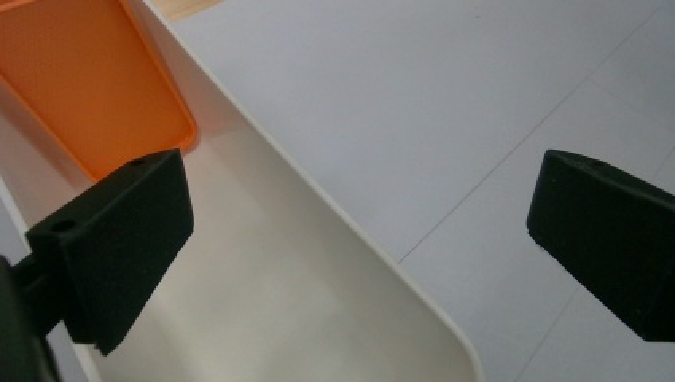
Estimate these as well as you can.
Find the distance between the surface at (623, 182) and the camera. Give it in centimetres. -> Around 6.9 centimetres.
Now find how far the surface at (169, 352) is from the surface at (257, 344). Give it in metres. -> Roughly 0.047 metres.
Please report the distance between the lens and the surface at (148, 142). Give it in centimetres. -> Its depth is about 23.6 centimetres.
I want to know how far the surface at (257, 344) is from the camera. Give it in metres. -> I'd estimate 0.194 metres.
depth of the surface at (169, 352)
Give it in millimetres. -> 189 millimetres or so.
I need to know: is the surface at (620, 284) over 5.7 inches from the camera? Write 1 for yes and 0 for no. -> 0
